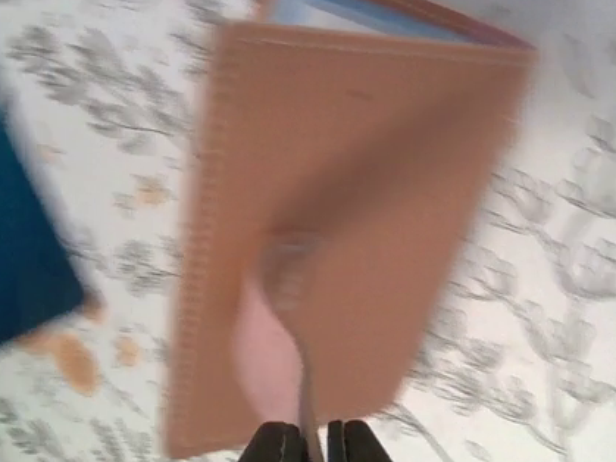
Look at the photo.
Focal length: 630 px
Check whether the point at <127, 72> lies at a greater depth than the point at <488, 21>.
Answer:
Yes.
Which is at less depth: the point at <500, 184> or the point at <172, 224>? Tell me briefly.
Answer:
It's the point at <500, 184>.
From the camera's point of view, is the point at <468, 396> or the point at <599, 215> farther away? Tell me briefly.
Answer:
That's the point at <468, 396>.
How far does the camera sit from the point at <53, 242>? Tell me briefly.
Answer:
The depth is 11.1 centimeters.
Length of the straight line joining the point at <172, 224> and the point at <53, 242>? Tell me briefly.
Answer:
They're about 12.0 centimeters apart.
